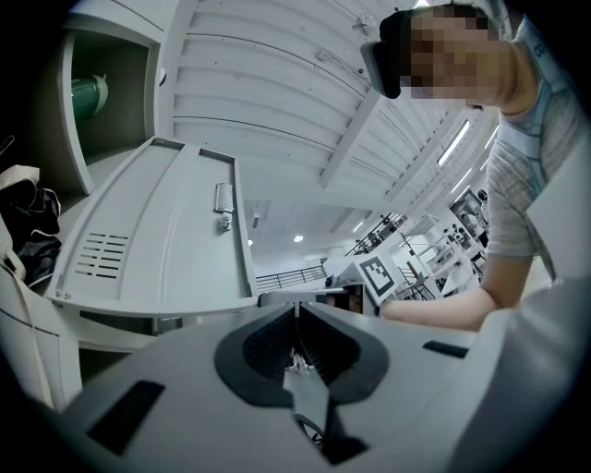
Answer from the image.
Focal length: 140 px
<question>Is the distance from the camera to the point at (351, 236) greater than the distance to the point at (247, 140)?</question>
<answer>Yes</answer>
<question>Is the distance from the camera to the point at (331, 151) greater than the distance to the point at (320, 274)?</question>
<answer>No</answer>
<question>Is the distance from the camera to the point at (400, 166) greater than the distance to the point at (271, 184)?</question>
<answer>Yes</answer>
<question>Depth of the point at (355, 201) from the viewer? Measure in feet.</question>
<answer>7 feet</answer>
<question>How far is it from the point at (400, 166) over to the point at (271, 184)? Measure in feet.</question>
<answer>8 feet</answer>
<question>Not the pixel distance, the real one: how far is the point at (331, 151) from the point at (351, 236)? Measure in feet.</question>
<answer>22 feet</answer>
